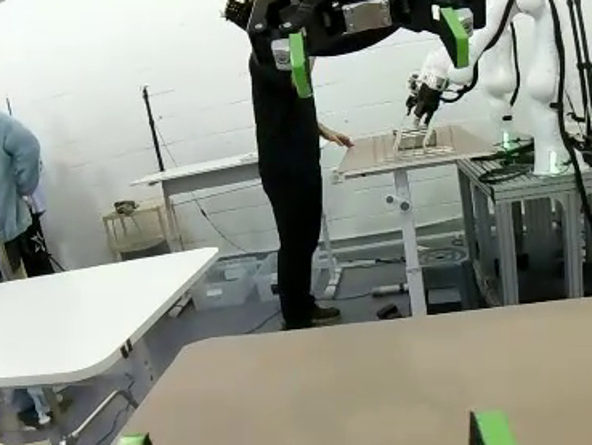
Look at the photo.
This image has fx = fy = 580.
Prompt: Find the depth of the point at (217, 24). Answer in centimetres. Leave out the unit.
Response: 405.7

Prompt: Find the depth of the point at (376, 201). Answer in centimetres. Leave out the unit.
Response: 414.1

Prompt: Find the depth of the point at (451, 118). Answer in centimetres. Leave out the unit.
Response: 377.1

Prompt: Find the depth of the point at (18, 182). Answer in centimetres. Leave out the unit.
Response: 237.7

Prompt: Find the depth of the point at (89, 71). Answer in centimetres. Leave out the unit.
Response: 427.7

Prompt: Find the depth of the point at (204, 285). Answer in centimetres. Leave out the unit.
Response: 391.3

